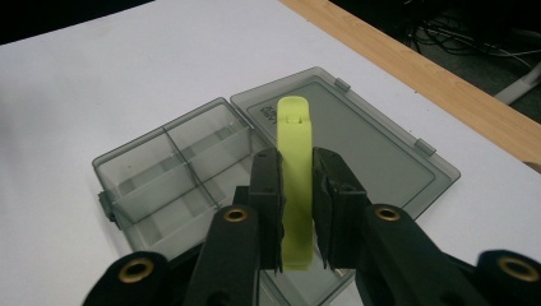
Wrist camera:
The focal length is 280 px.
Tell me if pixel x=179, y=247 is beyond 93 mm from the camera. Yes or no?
yes
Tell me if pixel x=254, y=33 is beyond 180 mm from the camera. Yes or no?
yes
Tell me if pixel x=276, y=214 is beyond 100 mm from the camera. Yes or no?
no
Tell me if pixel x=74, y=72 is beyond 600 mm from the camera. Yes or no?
no
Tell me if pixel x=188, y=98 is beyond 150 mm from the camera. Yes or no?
yes
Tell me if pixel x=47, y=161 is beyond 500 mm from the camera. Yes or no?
no
